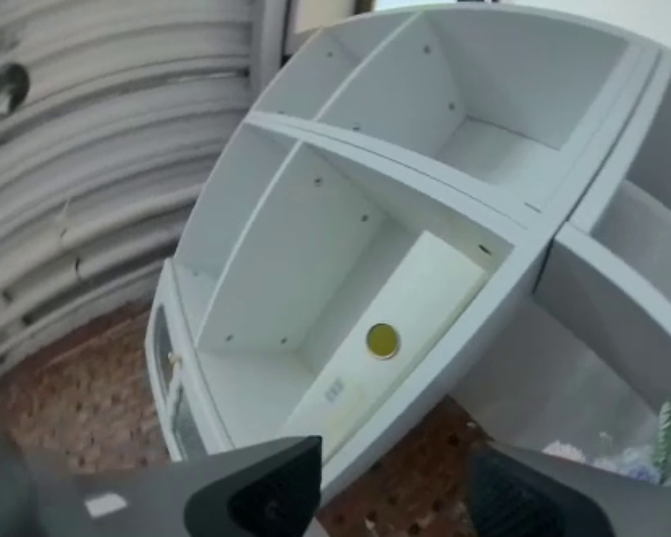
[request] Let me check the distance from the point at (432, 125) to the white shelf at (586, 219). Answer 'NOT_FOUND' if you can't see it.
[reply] 39.3 centimeters
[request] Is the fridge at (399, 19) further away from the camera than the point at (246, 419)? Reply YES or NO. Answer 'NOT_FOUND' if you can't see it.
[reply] NOT_FOUND
